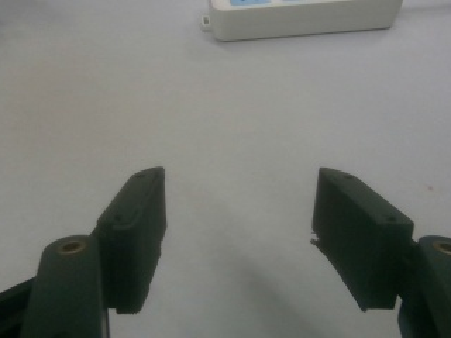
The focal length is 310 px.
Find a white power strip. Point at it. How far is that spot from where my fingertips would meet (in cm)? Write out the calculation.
Where the fingertips would meet: pixel (237, 186), depth ≈ 11.2 cm
White power strip: pixel (240, 19), depth ≈ 25.7 cm
Ahead = object depth − fingertip depth = 25.7 − 11.2 = 14.5 cm
Right of the fingertips ≈ 1.4 cm
Down from the fingertips ≈ -13.2 cm
Straight-line distance = √(ahead² + right² + down²) = √(14.5² + 1.4² + (-13.2)²) = 19.7 cm
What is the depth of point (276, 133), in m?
0.198
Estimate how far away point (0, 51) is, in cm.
27.2
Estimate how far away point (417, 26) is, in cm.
28.1
